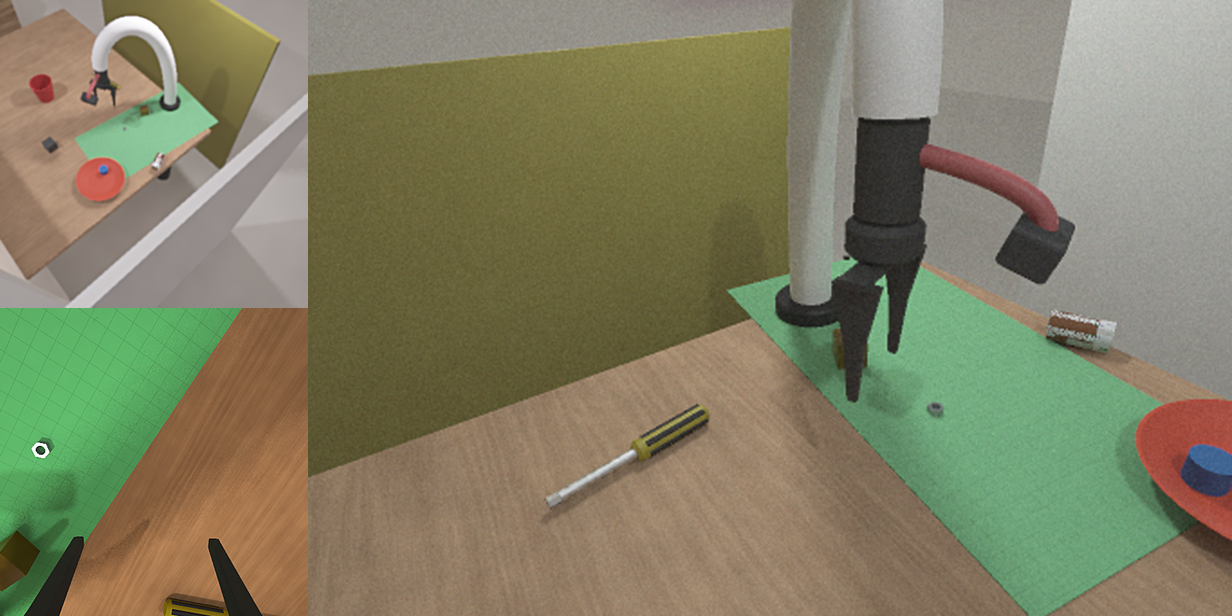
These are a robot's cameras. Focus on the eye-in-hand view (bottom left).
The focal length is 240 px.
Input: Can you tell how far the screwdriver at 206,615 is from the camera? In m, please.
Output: 0.267
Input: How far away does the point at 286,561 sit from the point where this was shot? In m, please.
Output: 0.267
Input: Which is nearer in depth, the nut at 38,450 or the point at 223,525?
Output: nut at 38,450
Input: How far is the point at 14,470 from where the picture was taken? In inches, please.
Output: 8.4
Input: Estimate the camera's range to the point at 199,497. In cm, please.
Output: 23.4
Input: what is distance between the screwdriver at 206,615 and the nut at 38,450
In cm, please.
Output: 24.7
